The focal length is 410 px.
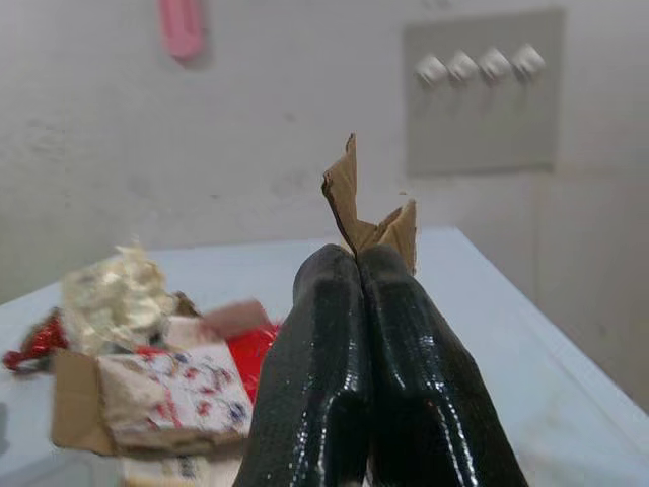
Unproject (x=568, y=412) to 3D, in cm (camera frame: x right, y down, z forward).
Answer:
(17.2, 12.2, 28.5)

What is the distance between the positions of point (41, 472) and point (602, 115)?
1.02 m

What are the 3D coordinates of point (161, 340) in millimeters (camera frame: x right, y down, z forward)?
(-179, 111, 448)

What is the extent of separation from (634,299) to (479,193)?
1.334 ft

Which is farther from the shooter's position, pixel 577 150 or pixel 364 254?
pixel 577 150

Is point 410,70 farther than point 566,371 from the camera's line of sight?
Yes

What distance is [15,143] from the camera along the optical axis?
3.004 ft

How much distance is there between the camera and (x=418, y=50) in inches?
32.28

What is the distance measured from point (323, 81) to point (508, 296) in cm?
58.0

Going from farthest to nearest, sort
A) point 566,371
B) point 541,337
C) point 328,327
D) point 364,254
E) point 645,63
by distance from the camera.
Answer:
point 645,63 > point 541,337 > point 566,371 > point 364,254 > point 328,327

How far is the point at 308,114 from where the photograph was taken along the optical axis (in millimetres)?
864

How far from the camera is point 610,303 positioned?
87.7cm

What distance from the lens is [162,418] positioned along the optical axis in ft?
0.82

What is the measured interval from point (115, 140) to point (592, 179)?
40.33 inches

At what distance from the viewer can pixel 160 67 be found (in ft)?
2.82

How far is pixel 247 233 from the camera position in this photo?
91.7 cm

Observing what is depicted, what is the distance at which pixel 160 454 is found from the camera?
0.24 meters

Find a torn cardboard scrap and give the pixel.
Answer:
(345,201)
